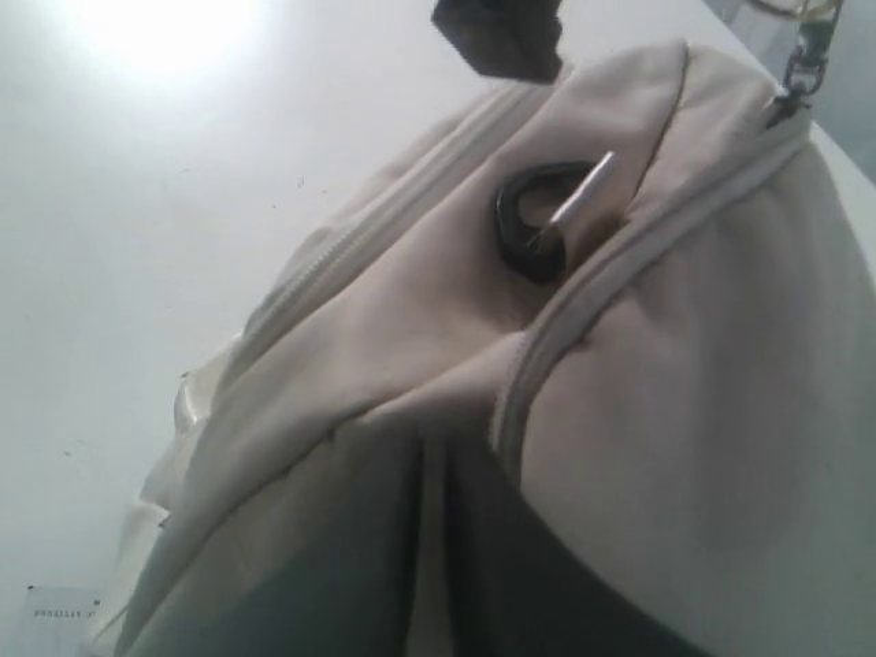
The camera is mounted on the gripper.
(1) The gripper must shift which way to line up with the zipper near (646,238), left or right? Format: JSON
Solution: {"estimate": "right"}
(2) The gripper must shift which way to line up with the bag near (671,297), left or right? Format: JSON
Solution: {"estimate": "right"}
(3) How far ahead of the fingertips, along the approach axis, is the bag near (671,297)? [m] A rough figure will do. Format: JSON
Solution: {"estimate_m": 0.03}
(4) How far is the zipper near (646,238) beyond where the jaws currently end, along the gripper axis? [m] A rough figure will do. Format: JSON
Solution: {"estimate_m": 0.03}
